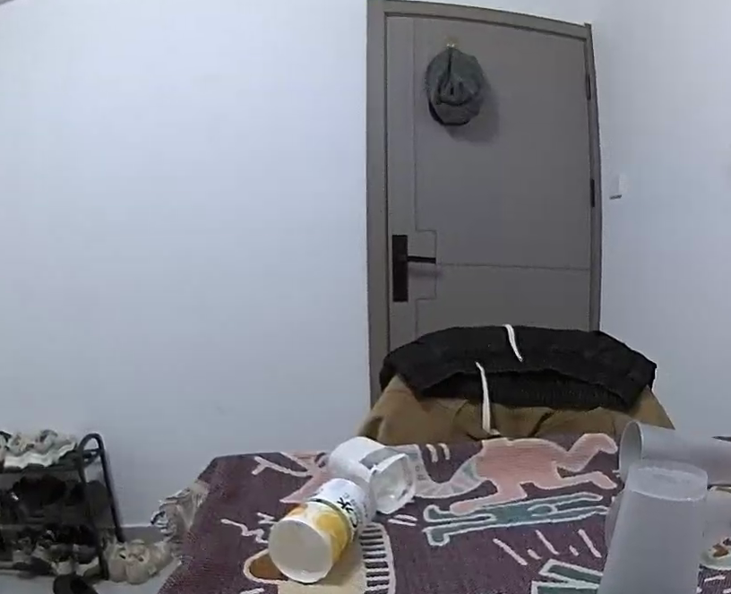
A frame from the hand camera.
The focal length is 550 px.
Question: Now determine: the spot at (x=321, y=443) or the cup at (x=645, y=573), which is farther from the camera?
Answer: spot at (x=321, y=443)

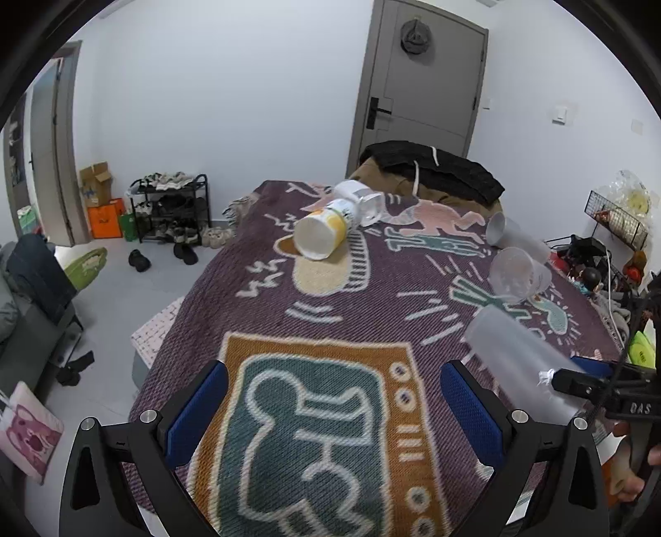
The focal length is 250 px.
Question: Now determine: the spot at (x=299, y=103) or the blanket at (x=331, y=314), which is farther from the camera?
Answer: spot at (x=299, y=103)

